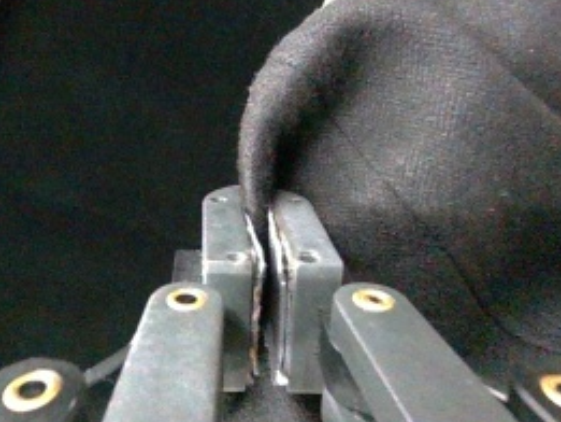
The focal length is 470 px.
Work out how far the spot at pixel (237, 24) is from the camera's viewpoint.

47.2 in

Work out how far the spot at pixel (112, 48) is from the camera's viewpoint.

40.9 in

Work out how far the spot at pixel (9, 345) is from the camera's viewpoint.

44.0 in

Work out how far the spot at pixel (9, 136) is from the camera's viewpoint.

38.1 in

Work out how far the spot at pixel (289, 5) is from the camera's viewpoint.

50.0 in

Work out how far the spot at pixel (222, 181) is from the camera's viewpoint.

51.7 in

